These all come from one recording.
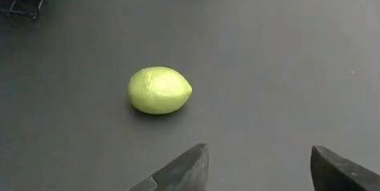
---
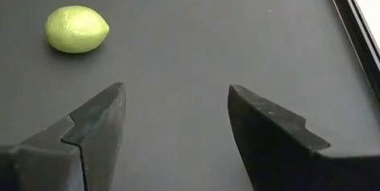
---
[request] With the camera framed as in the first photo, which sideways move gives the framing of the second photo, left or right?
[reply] right
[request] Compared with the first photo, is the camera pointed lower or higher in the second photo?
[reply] lower
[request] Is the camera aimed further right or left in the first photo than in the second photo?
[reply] left
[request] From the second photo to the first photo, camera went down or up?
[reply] up
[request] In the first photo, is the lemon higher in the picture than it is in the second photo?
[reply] no
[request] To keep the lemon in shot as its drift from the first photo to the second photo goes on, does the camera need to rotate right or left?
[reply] left
